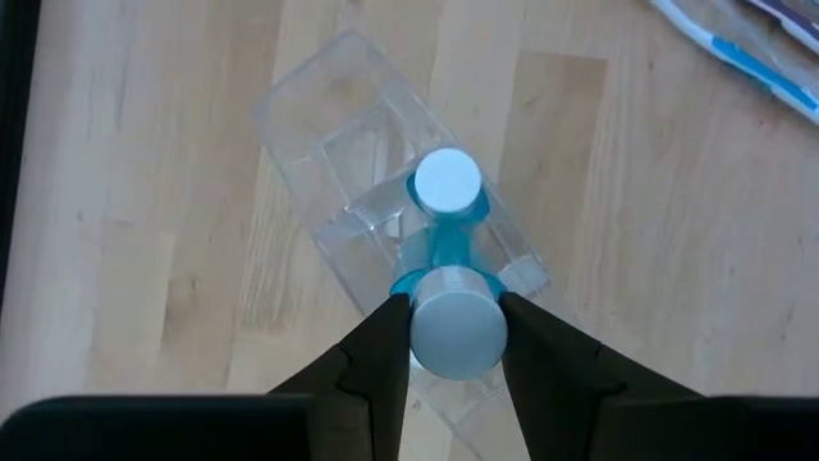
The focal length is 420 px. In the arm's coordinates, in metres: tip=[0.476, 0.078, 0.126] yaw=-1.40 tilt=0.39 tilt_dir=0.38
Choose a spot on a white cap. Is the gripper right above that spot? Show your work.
White cap: at (458, 320)
Spot straight below the gripper: (451, 307)
Error right in the image ≈ 0.002 m
Error up in the image ≈ 0.000 m
Image right, in the arm's axes = (cos(yaw), sin(yaw)) = (cos(-1.40), sin(-1.40)) = (0.170, -0.985)
Image up, in the arm's axes = (-sin(yaw), cos(yaw)) = (0.985, 0.170)
Move = error right × image right + error up × image up = 0.002 × (0.170, -0.985) + 0.000 × (0.985, 0.170) = (0.000, -0.002) m
New position = tip + move = (0.476, 0.078) + (0.000, -0.002) = (0.476, 0.076) m
Distance to move = √(0.000² + (-0.002)²) = 0.002 m
Lined up (within 0.02 m)? 0.002 < 0.02, so yes
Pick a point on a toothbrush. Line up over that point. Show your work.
Toothbrush: at (723, 49)
Spot straight below the gripper: (451, 307)
Error right in the image ≈ 0.141 m
Error up in the image ≈ 0.117 m
Image right, in the arm's axes = (cos(yaw), sin(yaw)) = (cos(-1.40), sin(-1.40)) = (0.170, -0.985)
Image up, in the arm's axes = (-sin(yaw), cos(yaw)) = (0.985, 0.170)
Move = error right × image right + error up × image up = 0.141 × (0.170, -0.985) + 0.117 × (0.985, 0.170) = (0.139, -0.119) m
New position = tip + move = (0.476, 0.078) + (0.139, -0.119) = (0.615, -0.041) m
Distance to move = √(0.139² + (-0.119)²) = 0.183 m
Lined up already (within 0.02 m)? 0.183 ≥ 0.02, so no
